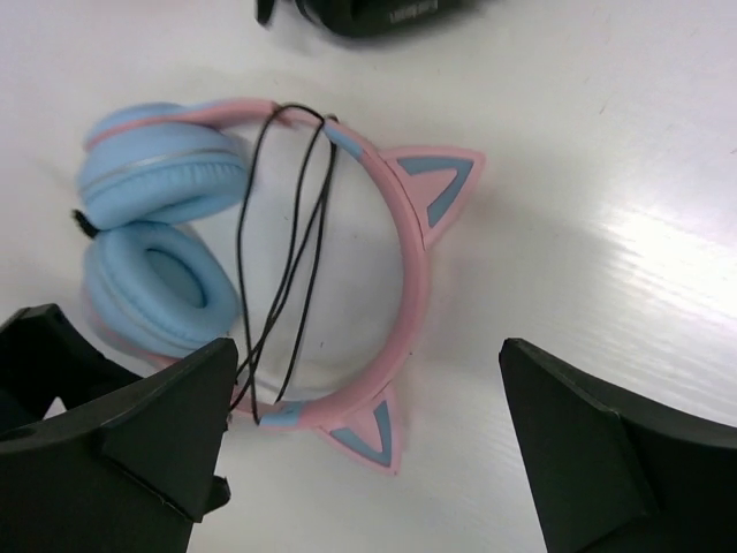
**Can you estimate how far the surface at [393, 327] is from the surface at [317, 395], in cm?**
approx. 6.9 centimeters

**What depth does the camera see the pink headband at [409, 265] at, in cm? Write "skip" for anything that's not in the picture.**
approx. 23.1 centimeters

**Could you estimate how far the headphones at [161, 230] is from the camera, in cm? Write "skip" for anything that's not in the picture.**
approx. 26.4 centimeters

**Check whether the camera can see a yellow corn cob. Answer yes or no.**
no

